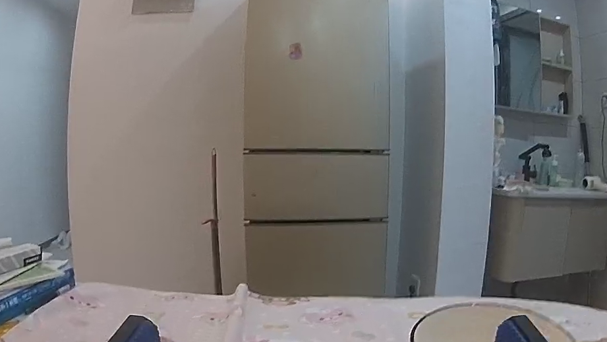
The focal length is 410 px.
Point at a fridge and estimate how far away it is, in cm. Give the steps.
Pixel: (315, 48)
Edge pixels: (244, 117), (388, 117)
Span in the image = 388 - 244 = 144 px
Physical span ≈ 51.2 cm
Depth = focal length · physical span / span in the image = 410 · 51.2 / 144 = 145.8 cm
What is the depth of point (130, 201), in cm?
177.3
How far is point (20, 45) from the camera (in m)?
2.524
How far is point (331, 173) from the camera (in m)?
1.421
